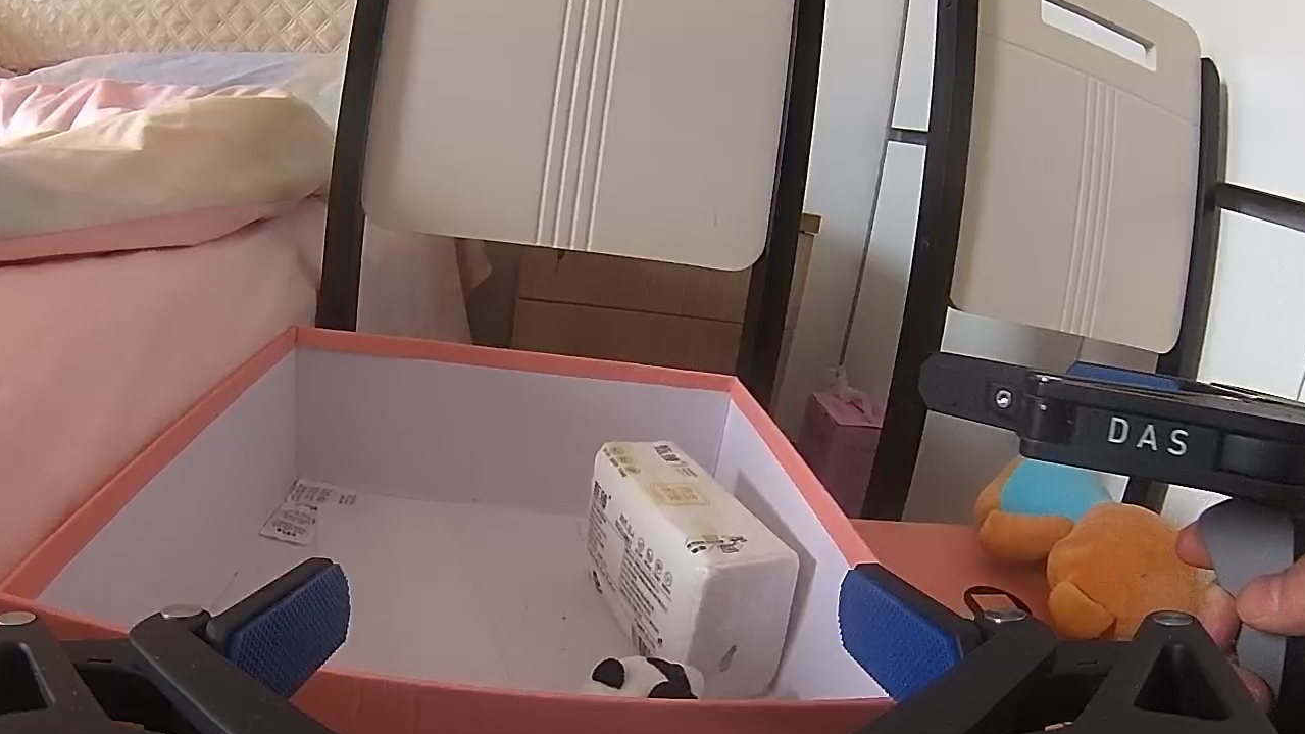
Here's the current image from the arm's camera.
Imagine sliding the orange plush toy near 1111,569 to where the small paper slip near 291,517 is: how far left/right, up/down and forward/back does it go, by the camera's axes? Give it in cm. left by 46.8, up by 1.8, forward by 11.1
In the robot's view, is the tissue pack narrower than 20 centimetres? yes
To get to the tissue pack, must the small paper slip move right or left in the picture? right
